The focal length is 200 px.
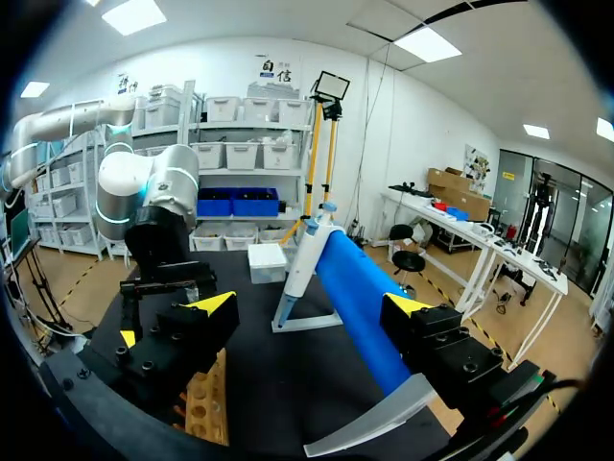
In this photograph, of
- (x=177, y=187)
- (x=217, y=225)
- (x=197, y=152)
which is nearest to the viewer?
(x=177, y=187)

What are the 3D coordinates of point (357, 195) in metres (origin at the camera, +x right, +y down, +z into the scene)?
(0.609, -0.380, 2.611)

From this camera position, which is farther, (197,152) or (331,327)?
(197,152)

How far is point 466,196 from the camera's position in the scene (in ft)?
7.36

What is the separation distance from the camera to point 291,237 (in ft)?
6.87

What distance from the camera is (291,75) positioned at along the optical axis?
1.89 m

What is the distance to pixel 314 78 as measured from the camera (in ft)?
6.45

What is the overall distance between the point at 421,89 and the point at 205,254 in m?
3.52

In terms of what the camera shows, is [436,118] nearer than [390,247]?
No

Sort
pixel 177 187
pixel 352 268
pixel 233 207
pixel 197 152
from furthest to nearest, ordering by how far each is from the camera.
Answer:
1. pixel 233 207
2. pixel 197 152
3. pixel 177 187
4. pixel 352 268

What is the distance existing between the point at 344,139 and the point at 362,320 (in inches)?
97.44

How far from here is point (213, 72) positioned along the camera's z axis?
63.92 inches

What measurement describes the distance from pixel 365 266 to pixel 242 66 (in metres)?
2.52

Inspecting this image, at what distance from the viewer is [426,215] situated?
5.578 feet

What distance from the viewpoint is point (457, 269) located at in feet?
7.00

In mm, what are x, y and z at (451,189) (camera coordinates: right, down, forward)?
(2119, -522, 2501)

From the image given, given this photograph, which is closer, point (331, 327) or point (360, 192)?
point (331, 327)

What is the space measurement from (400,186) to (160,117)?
2.69 metres

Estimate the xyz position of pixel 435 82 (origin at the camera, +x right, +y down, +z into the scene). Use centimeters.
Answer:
(193.7, -222.0, 213.1)

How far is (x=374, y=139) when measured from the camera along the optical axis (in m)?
2.44

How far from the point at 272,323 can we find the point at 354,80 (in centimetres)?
273.7

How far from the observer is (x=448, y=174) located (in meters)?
2.55

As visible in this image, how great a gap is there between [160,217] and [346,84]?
1.78m
